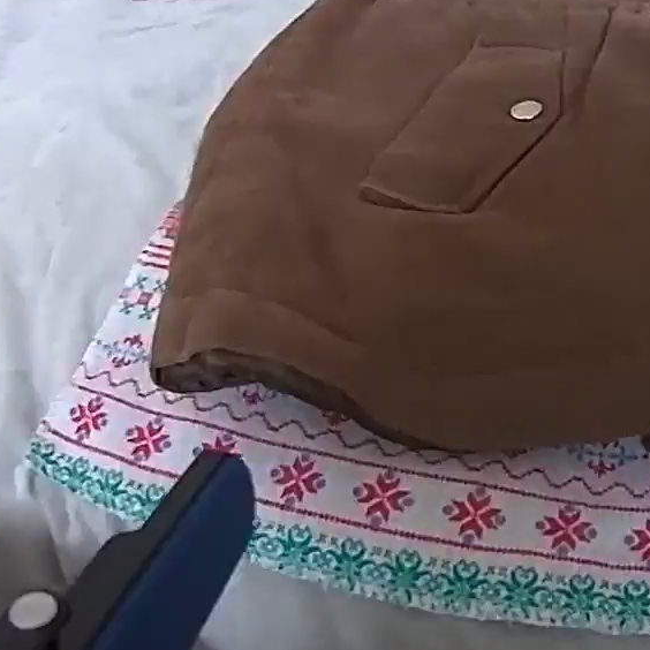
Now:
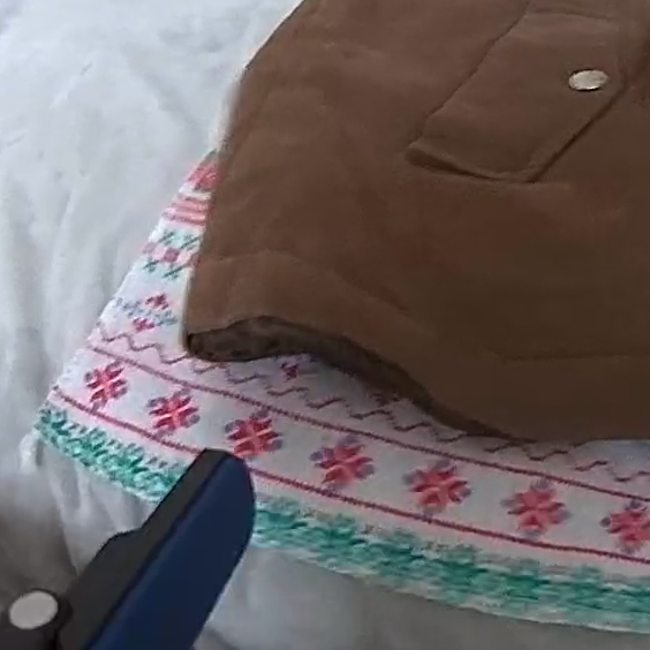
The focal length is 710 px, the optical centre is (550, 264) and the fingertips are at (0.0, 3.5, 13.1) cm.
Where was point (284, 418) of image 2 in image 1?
[245, 441]
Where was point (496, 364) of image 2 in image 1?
[430, 383]
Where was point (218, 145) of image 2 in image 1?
[184, 194]
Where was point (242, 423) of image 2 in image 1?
[208, 446]
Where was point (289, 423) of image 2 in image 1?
[251, 445]
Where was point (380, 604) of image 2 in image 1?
[335, 606]
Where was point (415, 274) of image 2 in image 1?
[357, 304]
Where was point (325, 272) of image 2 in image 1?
[273, 306]
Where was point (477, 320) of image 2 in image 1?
[414, 343]
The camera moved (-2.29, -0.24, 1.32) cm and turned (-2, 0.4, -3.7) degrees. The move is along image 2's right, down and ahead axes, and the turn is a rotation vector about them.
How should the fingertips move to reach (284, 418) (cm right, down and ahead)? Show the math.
In image 1: (245, 441)
Lens distortion: too large to triangulate
Depth ≈ 18.8 cm
Right of the camera ≈ -7.6 cm
Down from the camera ≈ 4.4 cm
From the fingertips = (right, down, depth) - fingertips = (-7.6, 4.4, 18.8) - (0.0, 3.5, 13.1) = (-7.6, 0.9, 5.7) cm
Would closing now pinch that exact spot? no
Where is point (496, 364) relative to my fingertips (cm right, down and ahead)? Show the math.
In image 1: (430, 383)
Lens distortion: small
Corrected for the turn = (430, 383) rotated by (2, -0.4, 3.7) degrees = (419, 350)
Shift in x = 419 - 496 = -77 px
Pixels from centre = 419 - 550 = -131 px
Depth = (focal length × move right - pixels from centre × move ahead) / shift = (710 × (-2.29) - (-131) × 1.32) / (-77) = (-1625.9 - (-172.92)) / (-77) = -1452.98 / (-77) = 18.9 cm
Right of the camera = (x - centre x) × depth / focal length = (496 - 550) × 18.9 / 710 = -1.4 cm
Down from the camera = (y - centre y) × depth / focal length = (364 - 264) × 18.9 / 710 = 2.7 cm
From the fingertips = (right, down, depth) - fingertips = (-1.4, 2.7, 18.9) - (0.0, 3.5, 13.1) = (-1.4, -0.8, 5.8) cm
Would closing now pinch that exact spot? no
